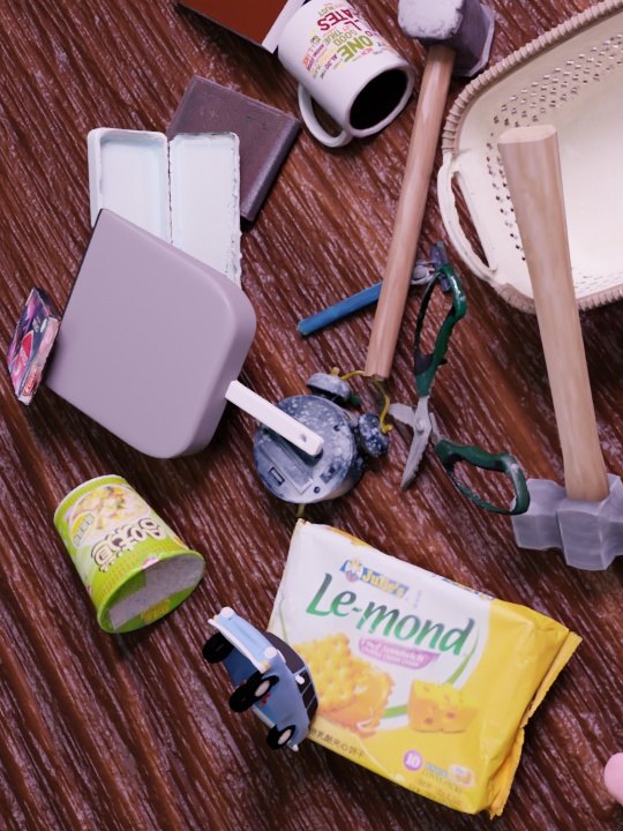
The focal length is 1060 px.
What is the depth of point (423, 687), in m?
0.79
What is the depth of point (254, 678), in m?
0.73
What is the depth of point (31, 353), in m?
0.92
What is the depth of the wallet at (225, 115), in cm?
93.5
